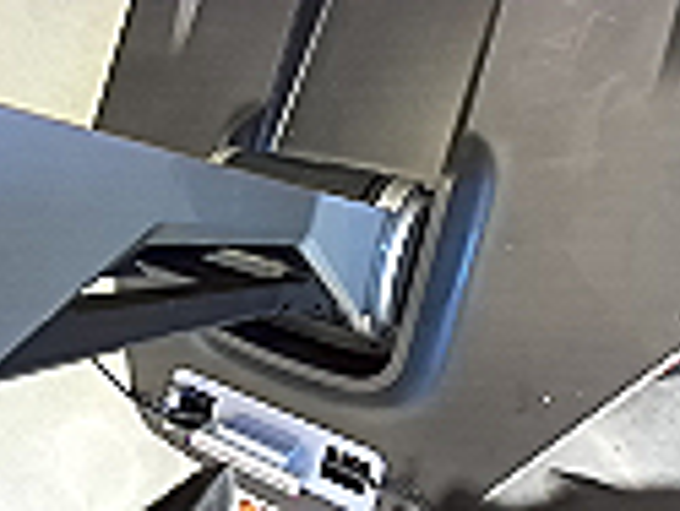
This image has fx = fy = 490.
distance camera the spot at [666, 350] In this image, the depth of the spot at [666, 350] is roughly 34.0 centimetres.
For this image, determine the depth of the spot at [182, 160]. The distance from the camera to the spot at [182, 160] is 16.9 centimetres.
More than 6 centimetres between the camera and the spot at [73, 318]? yes
